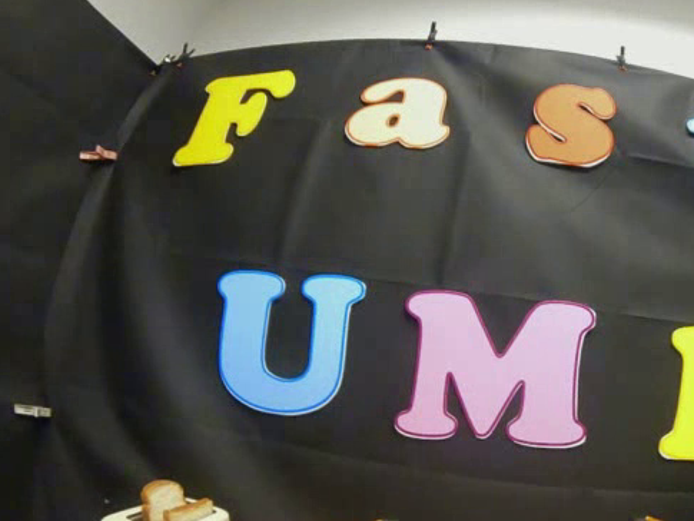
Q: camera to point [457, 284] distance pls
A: The depth is 0.841 m.
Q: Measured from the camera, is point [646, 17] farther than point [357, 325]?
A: Yes
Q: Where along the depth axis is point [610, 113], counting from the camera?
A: Roughly 0.898 m.
